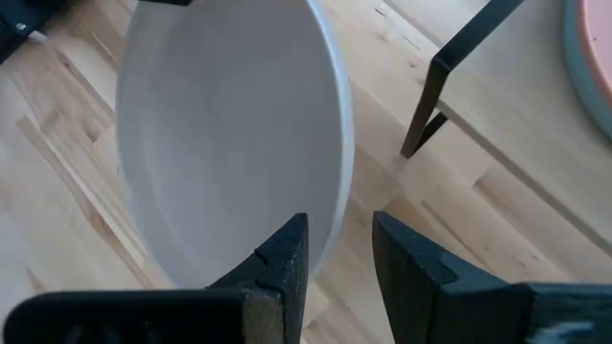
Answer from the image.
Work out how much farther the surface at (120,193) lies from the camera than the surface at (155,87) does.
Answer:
The surface at (120,193) sits 5.2 inches further back.
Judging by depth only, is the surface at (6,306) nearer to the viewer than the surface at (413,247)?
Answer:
no
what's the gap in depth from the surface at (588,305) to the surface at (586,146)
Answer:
By about 5.0 inches.
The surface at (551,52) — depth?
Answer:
I'd estimate 6.7 inches.
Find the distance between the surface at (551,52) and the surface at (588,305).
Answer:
Approximately 7.4 inches.
